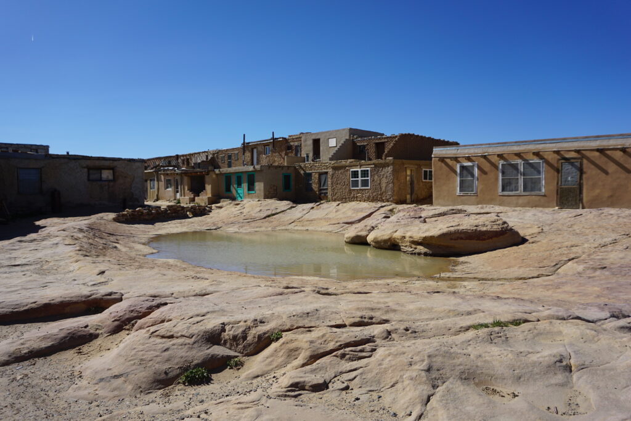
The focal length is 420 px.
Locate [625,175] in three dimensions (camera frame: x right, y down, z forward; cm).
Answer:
(1118, -127, 1513)

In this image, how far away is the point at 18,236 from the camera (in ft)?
43.8

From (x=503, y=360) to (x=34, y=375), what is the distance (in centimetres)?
451

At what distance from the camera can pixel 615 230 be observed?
12.1m

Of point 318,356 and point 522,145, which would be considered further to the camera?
point 522,145

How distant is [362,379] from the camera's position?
373cm

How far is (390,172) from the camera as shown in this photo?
23703mm

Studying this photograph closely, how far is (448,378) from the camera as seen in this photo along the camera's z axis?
3641mm

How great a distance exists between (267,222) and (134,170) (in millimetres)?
9181

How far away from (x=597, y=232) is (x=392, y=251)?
614 centimetres

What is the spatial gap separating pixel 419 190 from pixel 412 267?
13.9m

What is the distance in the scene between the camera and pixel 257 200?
28.2 m

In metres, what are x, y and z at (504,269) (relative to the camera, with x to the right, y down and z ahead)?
(4.75, 1.49, 10.54)

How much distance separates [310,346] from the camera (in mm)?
4188

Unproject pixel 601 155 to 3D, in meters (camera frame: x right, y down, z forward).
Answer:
(10.62, -2.06, 15.59)

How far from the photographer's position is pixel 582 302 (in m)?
5.80

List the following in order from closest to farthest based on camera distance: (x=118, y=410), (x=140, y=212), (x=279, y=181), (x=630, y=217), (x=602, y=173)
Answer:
(x=118, y=410), (x=630, y=217), (x=602, y=173), (x=140, y=212), (x=279, y=181)

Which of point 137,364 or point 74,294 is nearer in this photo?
point 137,364

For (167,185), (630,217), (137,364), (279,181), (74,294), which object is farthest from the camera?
(167,185)

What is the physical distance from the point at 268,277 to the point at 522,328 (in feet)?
18.5

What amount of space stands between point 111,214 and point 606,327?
22950mm

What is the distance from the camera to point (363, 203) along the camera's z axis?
2353 centimetres

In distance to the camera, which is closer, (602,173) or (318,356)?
(318,356)
